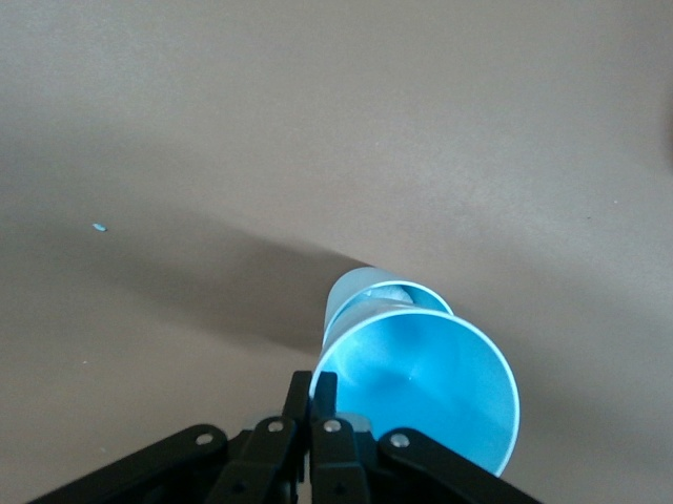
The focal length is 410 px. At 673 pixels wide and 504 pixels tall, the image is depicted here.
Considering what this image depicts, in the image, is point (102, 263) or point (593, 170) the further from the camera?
point (593, 170)

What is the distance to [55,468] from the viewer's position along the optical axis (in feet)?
0.952

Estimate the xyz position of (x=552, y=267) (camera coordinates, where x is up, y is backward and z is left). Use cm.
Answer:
(-0.8, -31.2, -16.4)

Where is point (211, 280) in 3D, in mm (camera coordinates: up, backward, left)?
(-17, -279, 88)

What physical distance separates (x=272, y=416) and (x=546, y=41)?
29.8cm

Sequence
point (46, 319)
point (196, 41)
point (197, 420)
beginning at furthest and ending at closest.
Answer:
point (197, 420) → point (46, 319) → point (196, 41)

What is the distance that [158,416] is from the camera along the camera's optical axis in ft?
0.961

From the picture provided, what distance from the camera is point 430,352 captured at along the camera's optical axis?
210mm

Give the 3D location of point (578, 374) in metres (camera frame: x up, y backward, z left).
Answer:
(-0.098, -0.335, -0.198)

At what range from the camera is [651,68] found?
29.2 cm

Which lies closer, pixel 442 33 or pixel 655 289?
pixel 442 33

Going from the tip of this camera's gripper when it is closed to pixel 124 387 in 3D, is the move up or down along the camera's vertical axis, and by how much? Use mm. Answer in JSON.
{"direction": "down", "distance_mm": 31}

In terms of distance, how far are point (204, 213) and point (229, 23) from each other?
0.390 feet

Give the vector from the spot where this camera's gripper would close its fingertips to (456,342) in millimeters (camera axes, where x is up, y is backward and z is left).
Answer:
(23, -20, -63)

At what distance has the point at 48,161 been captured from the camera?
25.0cm

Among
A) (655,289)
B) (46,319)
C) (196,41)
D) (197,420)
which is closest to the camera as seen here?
(196,41)

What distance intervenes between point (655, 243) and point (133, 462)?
1.242 feet

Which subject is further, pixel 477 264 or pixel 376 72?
pixel 477 264

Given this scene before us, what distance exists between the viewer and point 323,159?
27.3cm

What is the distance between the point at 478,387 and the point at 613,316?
0.229 meters

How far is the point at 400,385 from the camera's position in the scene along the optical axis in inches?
8.47

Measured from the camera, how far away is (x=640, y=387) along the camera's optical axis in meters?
0.346

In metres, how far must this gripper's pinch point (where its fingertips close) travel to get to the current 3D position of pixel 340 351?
0.072

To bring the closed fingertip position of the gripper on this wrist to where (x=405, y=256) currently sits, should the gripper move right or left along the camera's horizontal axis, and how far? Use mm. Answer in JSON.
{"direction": "right", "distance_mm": 58}

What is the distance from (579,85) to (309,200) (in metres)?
0.209

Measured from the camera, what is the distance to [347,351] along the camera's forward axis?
0.235 meters

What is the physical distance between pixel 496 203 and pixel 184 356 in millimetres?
249
